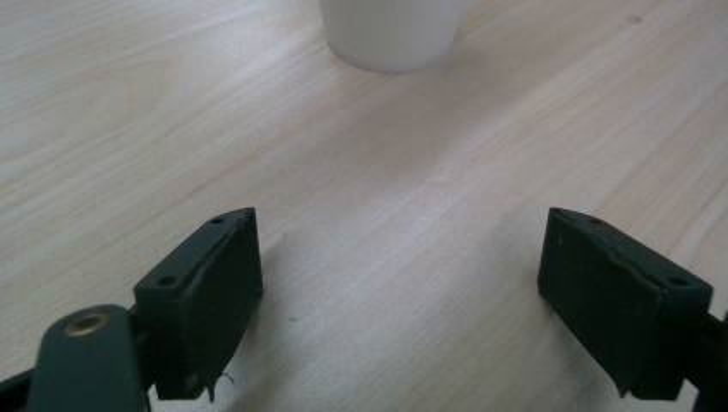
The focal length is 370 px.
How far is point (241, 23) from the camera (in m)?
0.162
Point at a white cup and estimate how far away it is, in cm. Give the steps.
Position in the image: (390, 36)
Edges: (327, 36), (454, 36)
Size in the image = 454 - 327 = 127 px
Actual size ≈ 5.0 cm
Distance from the camera = focal length × actual size / size in the image = 370 × 5.0 / 127 = 14.6 cm
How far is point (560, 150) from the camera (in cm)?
12.9
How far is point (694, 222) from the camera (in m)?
0.114
